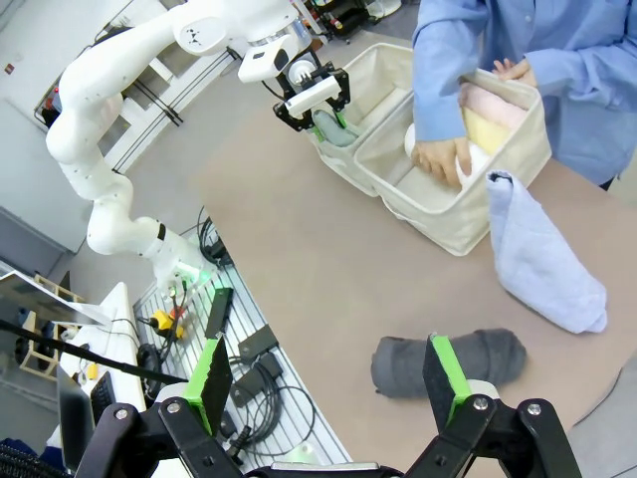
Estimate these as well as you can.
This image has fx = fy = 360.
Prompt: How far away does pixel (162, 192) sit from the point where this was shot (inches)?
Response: approximately 123.0 inches

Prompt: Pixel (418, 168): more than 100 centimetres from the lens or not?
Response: no

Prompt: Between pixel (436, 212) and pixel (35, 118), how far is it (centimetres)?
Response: approximately 435.7 centimetres

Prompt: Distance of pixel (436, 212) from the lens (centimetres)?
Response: approximately 47.5 centimetres

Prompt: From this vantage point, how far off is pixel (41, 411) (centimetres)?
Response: approximately 225.7 centimetres

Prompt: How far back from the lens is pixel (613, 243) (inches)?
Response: approximately 16.7 inches

